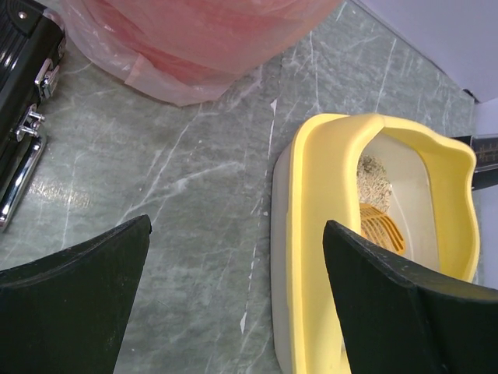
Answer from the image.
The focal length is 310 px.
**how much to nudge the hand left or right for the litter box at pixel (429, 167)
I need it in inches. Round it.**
Just about 11 inches to the right.

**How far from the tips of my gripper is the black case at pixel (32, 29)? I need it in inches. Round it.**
10 inches away.

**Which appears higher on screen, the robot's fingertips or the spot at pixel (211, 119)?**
In the picture, the spot at pixel (211, 119) appears higher than the robot's fingertips.

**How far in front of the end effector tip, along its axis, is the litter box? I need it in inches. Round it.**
Roughly 10 inches ahead of the tips.

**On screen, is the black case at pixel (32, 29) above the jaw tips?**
Yes.

